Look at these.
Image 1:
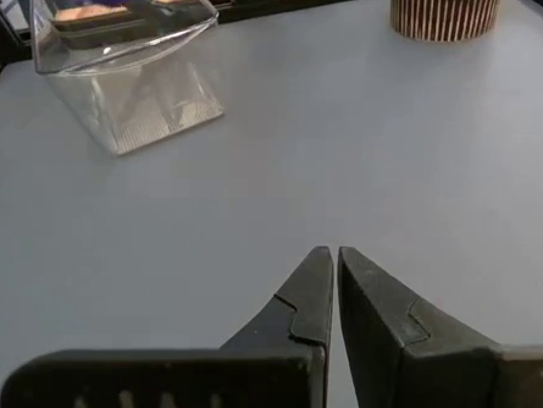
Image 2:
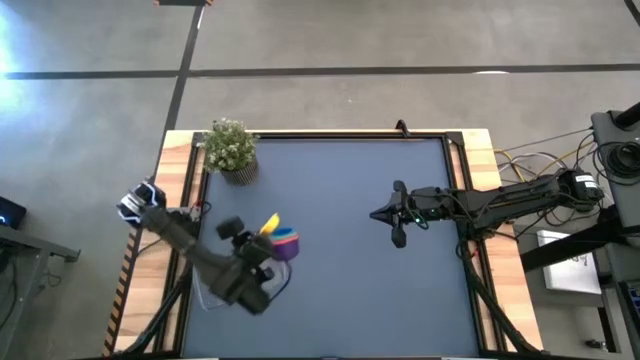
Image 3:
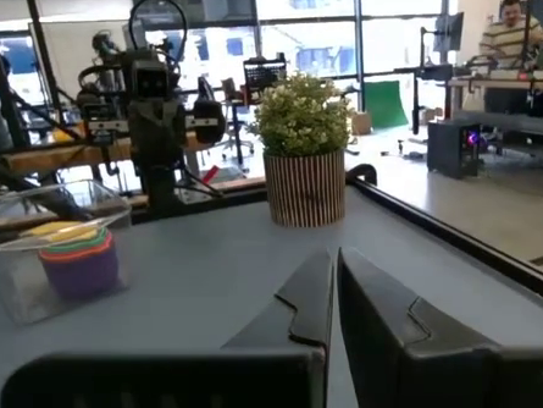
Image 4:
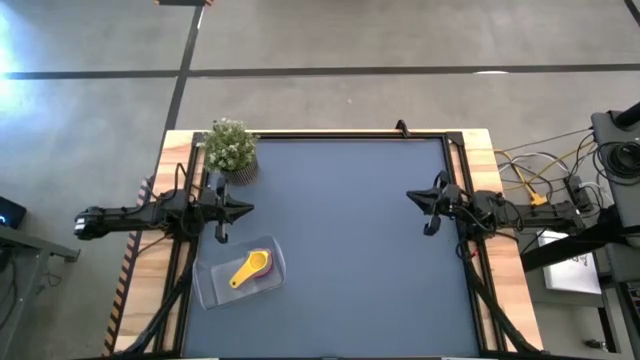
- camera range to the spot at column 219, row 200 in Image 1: 12.8 inches
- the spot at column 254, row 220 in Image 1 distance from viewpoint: 11.9 inches
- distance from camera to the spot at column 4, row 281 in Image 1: 12.0 inches
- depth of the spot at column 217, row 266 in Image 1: 11.0 inches
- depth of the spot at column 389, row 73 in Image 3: 163.6 inches
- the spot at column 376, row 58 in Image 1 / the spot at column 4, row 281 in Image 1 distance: 15.9 inches
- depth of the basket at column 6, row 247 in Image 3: 15.6 inches
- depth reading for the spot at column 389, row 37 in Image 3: 161.2 inches
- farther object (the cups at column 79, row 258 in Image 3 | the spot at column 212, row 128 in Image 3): the spot at column 212, row 128 in Image 3
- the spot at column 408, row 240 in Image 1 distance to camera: 10.4 inches
